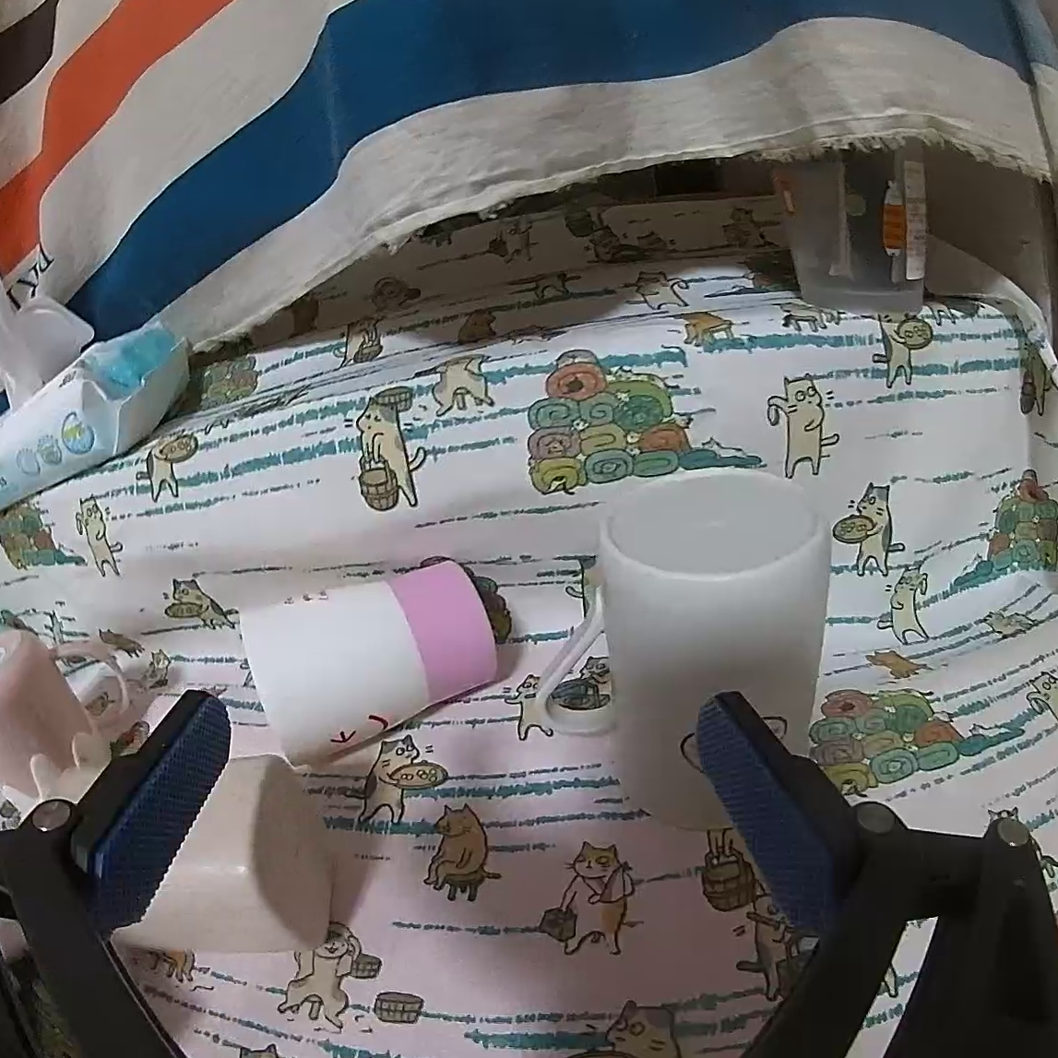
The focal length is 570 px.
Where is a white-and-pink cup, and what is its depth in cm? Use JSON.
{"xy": [373, 666], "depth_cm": 23.1}
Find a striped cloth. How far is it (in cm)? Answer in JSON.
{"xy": [373, 76], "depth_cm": 17.2}
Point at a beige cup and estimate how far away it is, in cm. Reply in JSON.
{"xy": [243, 860], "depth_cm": 13.7}
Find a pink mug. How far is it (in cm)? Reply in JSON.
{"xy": [17, 712], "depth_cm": 21.8}
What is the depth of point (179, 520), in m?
0.286
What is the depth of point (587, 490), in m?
0.256
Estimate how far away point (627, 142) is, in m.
0.210
